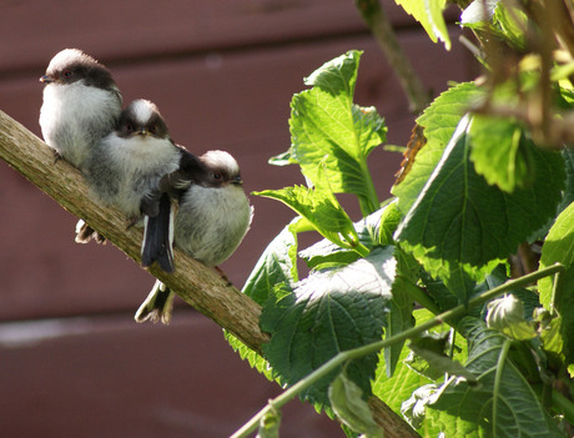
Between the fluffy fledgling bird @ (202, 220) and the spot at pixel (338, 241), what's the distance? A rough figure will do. ~19 cm
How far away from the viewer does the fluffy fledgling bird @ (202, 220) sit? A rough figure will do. ~66 cm
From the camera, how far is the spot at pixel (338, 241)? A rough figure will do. ~49 cm
